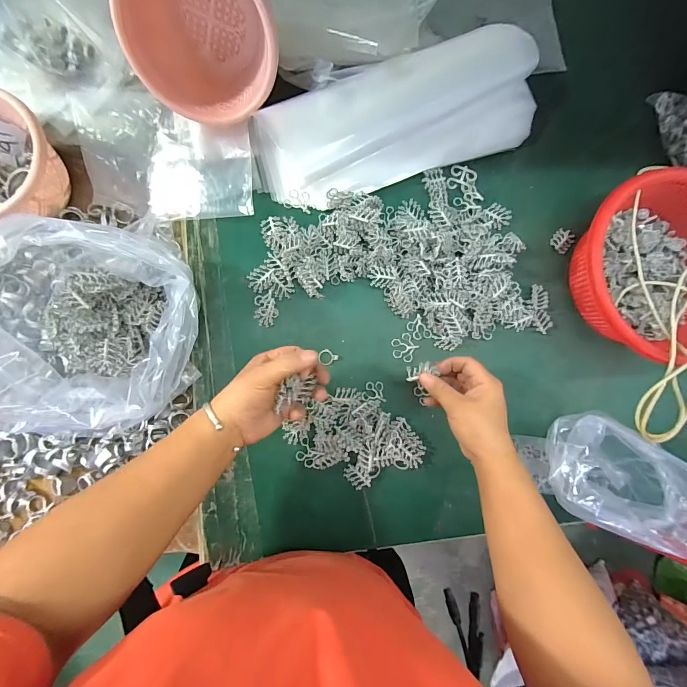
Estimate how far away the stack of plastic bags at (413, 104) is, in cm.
43.1
